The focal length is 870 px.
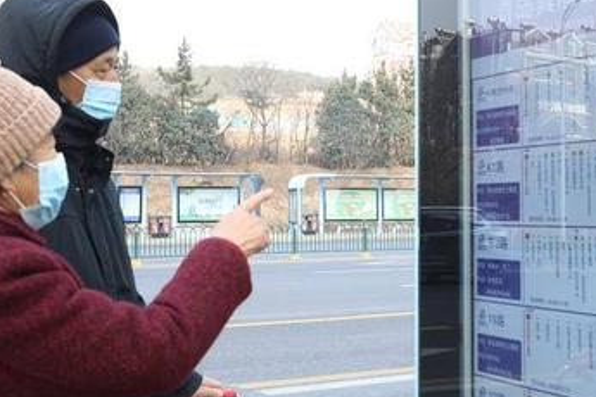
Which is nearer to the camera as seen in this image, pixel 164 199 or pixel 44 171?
pixel 44 171

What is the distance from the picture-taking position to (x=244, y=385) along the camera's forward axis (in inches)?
285

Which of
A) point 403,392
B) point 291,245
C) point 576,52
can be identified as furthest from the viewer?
point 291,245

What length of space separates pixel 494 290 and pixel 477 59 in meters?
0.46

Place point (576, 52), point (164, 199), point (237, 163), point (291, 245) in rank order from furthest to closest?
point (237, 163), point (164, 199), point (291, 245), point (576, 52)

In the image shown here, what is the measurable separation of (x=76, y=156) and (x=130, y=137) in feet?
115

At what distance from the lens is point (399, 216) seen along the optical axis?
28.4 m

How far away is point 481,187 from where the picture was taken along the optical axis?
1679mm

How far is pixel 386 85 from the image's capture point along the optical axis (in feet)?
136

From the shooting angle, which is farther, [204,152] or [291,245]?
[204,152]

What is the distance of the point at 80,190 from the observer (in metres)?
2.08

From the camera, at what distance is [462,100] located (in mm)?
1736

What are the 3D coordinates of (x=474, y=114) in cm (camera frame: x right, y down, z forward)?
(35, -17, 171)

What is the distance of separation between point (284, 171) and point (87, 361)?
3887cm

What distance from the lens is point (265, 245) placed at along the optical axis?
58.8 inches

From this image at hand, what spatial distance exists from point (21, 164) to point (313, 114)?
43.0 metres

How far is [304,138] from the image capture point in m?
42.8

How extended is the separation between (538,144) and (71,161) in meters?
1.11

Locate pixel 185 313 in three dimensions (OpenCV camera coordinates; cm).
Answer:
(-17, 17, 133)

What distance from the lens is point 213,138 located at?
37.9 meters

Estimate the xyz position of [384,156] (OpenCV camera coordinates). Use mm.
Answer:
(4103, -2012, 41117)

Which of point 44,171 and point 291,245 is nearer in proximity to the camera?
point 44,171

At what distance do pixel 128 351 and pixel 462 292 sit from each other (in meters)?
0.73
